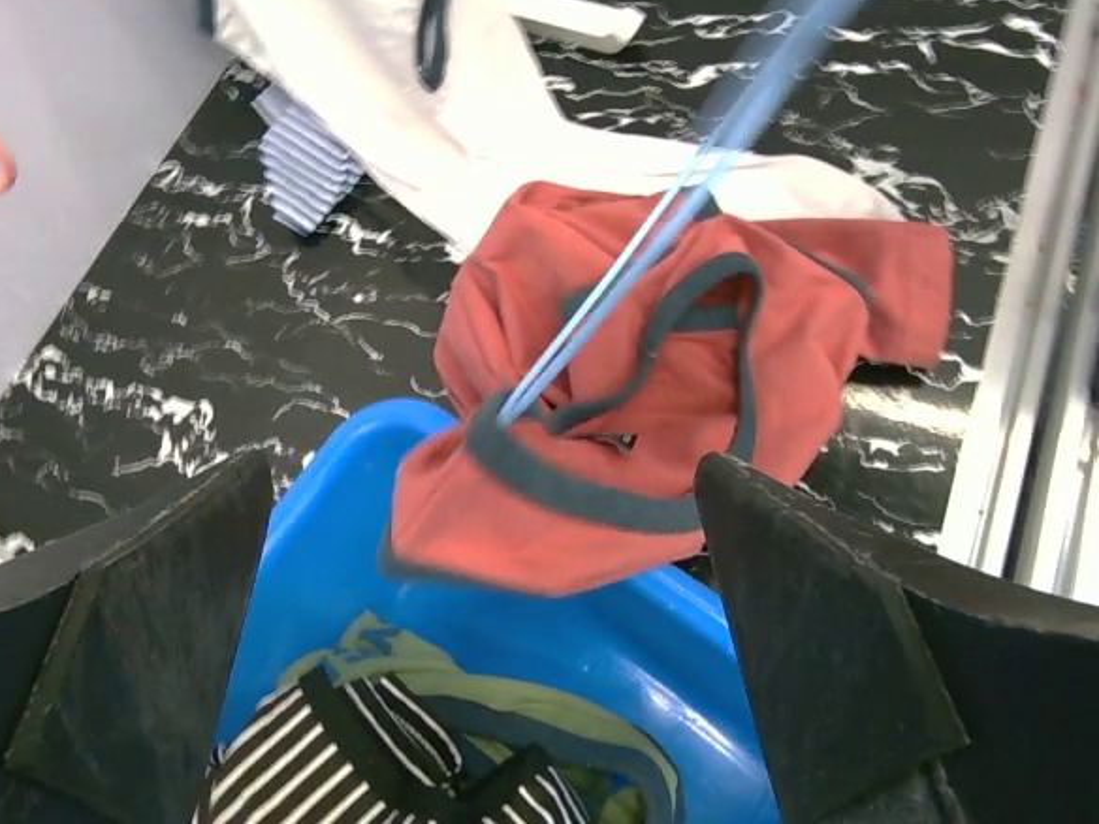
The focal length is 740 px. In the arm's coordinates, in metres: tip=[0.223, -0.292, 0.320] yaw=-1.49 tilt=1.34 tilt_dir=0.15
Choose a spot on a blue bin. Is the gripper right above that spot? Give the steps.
Blue bin: pixel (640, 659)
Where the gripper would land: (626, 652)
Offset right in the picture ≈ 0.008 m
Offset up in the picture ≈ -0.004 m
Picture right, in the arm's axes = (cos(yaw), sin(yaw)) = (cos(-1.49), sin(-1.49)) = (0.081, -0.997)
Picture up, in the arm's axes = (-sin(yaw), cos(yaw)) = (0.997, 0.081)
Move = offset right × picture right + offset up × picture up = 0.008 × (0.081, -0.997) + (-0.004) × (0.997, 0.081) = (-0.003, -0.008) m
Goal = tip + move = (0.223, -0.292) + (-0.003, -0.008) = (0.220, -0.300) m
Length of the move = √((-0.003)² + (-0.008)²) = 0.009 m
Lined up (within 0.02 m)? 0.009 < 0.02, so yes
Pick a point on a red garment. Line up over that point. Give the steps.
Red garment: pixel (465, 523)
Where the gripper would land: (626, 652)
Offset right in the picture ≈ -0.039 m
Offset up in the picture ≈ 0.022 m
Picture right, in the arm's axes = (cos(yaw), sin(yaw)) = (cos(-1.49), sin(-1.49)) = (0.081, -0.997)
Picture up, in the arm's axes = (-sin(yaw), cos(yaw)) = (0.997, 0.081)
Move = offset right × picture right + offset up × picture up = -0.039 × (0.081, -0.997) + 0.022 × (0.997, 0.081) = (0.019, 0.041) m
Goal = tip + move = (0.223, -0.292) + (0.019, 0.041) = (0.242, -0.251) m
Length of the move = √(0.019² + 0.041²) = 0.045 m
Lined up before the move (within 0.02 m)? 0.045 ≥ 0.02, so no
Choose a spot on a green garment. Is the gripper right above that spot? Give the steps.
Green garment: pixel (499, 712)
Where the gripper would land: (626, 652)
Offset right in the picture ≈ -0.062 m
Offset up in the picture ≈ -0.033 m
Picture right, in the arm's axes = (cos(yaw), sin(yaw)) = (cos(-1.49), sin(-1.49)) = (0.081, -0.997)
Picture up, in the arm's axes = (-sin(yaw), cos(yaw)) = (0.997, 0.081)
Move = offset right × picture right + offset up × picture up = -0.062 × (0.081, -0.997) + (-0.033) × (0.997, 0.081) = (-0.038, 0.059) m
Goal = tip + move = (0.223, -0.292) + (-0.038, 0.059) = (0.185, -0.233) m
Length of the move = √((-0.038)² + 0.059²) = 0.070 m
Lined up (within 0.02 m)? 0.070 ≥ 0.02, so no
